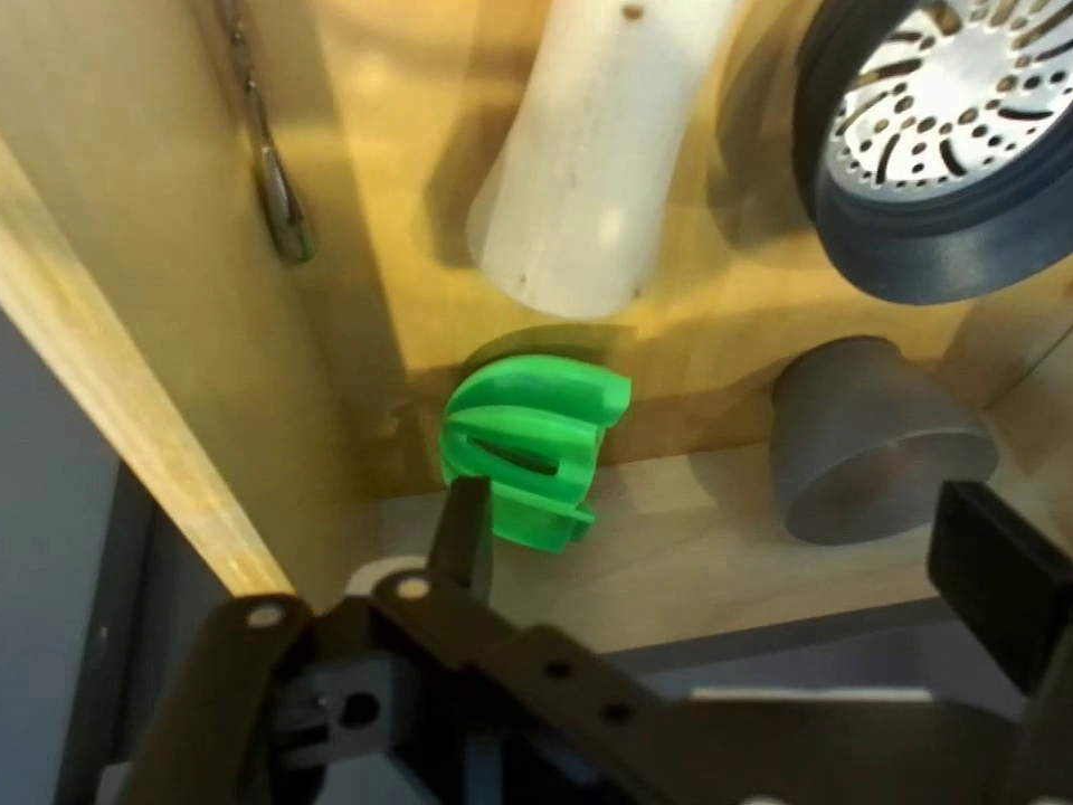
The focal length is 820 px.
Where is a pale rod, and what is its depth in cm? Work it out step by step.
Location: (603, 155)
Edges: (516, 115), (674, 168)
Span in pixels = √((674 − 516)² + (168 − 115)²) = 167 px
Physical span ≈ 3.3 cm
Depth = focal length × physical span / span in pixels = 820 × 3.3 / 167 = 16.2 cm
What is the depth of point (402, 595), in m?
0.112
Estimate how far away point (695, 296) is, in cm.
24.9
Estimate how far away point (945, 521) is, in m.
0.154
